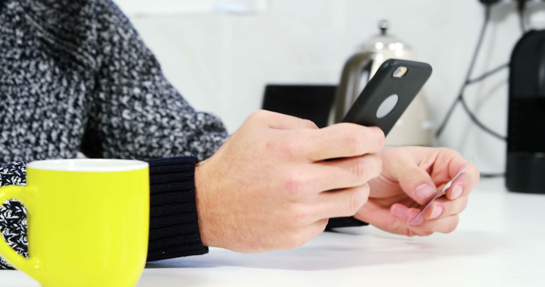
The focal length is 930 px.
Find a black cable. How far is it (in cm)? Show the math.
Location: (469, 72)
Endpoints: (437, 137), (489, 4)
Size in the image = √((489 - 437)² + (137 - 4)²) = 143 px
Physical size ≈ 21.8 cm
Depth = focal length · physical size / size in the image = 930 · 21.8 / 143 = 141.8 cm
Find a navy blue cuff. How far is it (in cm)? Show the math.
Location: (172, 209)
Endpoints: (171, 158), (175, 257)
Size in the image = √((175 - 171)² + (257 - 158)²) = 99 px
Physical size ≈ 8.8 cm
Depth = focal length · physical size / size in the image = 930 · 8.8 / 99 = 82.7 cm
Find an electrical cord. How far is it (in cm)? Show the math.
Location: (473, 81)
Endpoints: (438, 137), (489, 4)
Size in the image = √((489 - 438)² + (137 - 4)²) = 142 px
Physical size ≈ 21.8 cm
Depth = focal length · physical size / size in the image = 930 · 21.8 / 142 = 142.8 cm
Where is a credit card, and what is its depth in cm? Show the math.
Location: (442, 191)
Endpoints: (408, 224), (476, 156)
Size in the image = √((476 - 408)² + (224 - 156)²) = 96 px
Physical size ≈ 9.5 cm
Depth = focal length · physical size / size in the image = 930 · 9.5 / 96 = 92.0 cm
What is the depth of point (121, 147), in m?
1.07
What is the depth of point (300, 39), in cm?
152.8
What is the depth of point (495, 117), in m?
1.41
